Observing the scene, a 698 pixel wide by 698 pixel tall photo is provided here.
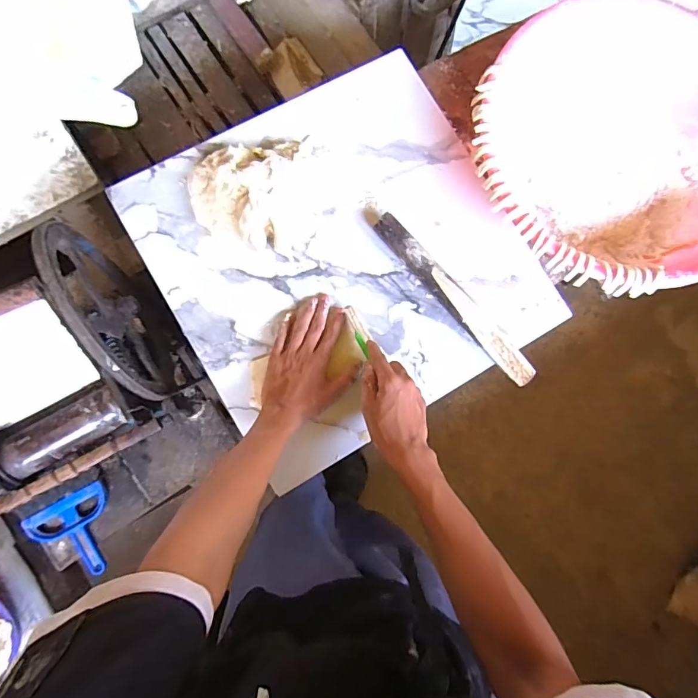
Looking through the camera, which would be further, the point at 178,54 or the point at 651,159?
the point at 178,54

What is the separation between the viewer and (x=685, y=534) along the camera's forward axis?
1.363 m

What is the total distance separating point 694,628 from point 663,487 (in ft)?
1.672

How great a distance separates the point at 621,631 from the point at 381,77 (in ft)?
5.570

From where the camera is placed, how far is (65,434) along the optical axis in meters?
0.587

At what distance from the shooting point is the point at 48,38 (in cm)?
84.4

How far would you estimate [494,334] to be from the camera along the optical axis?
598mm

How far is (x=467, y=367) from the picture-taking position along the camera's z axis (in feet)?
1.992

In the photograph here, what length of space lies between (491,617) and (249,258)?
1.702 feet

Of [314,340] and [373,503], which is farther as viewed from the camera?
[373,503]

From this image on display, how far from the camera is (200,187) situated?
61.4cm

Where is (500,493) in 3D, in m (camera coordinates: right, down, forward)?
(0.508, 0.480, 1.408)

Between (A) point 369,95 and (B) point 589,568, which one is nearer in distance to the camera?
(A) point 369,95

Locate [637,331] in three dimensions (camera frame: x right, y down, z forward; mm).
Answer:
(1050, -65, 1494)

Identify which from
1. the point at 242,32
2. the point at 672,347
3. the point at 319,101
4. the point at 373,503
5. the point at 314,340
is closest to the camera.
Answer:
the point at 314,340

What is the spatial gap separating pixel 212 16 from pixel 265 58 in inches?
7.66

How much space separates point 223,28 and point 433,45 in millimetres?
519

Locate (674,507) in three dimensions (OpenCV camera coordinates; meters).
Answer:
(1.072, 0.522, 1.343)

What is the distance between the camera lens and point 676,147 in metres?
0.639

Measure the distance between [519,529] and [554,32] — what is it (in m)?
1.342

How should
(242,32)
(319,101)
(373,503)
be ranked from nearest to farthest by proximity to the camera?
(319,101), (242,32), (373,503)

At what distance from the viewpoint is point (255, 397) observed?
607mm

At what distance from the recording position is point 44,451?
1.935ft
